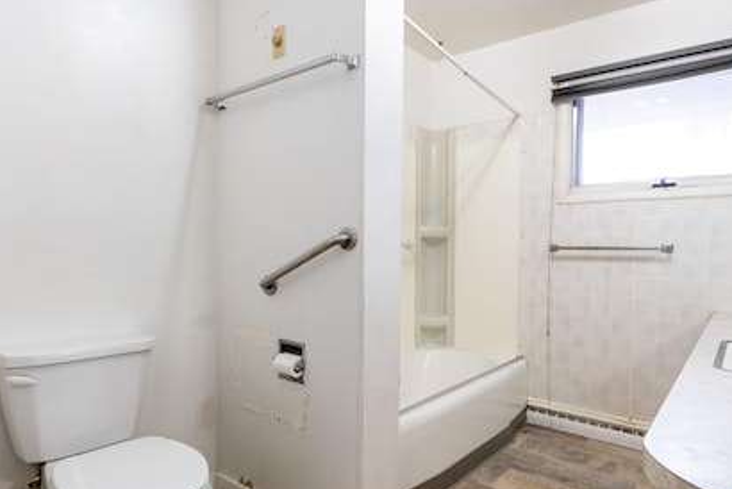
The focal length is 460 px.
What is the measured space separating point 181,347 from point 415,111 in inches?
77.3

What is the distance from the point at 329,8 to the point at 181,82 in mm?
706

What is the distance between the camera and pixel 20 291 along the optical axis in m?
1.51

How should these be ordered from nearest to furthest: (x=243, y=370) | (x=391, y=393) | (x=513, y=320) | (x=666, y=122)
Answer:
(x=391, y=393) → (x=243, y=370) → (x=666, y=122) → (x=513, y=320)

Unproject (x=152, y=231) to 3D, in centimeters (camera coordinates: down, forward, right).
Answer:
(-4, 180, -78)

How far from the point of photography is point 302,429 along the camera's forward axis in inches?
62.8

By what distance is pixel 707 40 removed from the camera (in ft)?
6.78

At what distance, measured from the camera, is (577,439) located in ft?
7.62

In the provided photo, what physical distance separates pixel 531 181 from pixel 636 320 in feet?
3.16

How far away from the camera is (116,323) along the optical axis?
170cm

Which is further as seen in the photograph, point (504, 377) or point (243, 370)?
point (504, 377)

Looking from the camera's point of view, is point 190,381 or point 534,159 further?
point 534,159

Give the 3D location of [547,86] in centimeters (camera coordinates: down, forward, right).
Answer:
(-91, 257, 106)

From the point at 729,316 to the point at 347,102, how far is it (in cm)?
193

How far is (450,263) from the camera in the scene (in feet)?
9.65

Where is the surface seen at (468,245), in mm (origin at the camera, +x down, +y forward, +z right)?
(10, 2862, 674)

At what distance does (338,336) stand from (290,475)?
583mm

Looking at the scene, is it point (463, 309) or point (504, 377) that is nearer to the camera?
point (504, 377)

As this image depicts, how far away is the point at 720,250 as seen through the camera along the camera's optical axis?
6.55 feet

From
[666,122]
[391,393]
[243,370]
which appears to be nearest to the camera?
[391,393]

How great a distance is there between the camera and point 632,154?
2326 mm

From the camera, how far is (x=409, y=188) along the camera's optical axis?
287 centimetres

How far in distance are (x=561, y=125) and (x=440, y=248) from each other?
1.05m
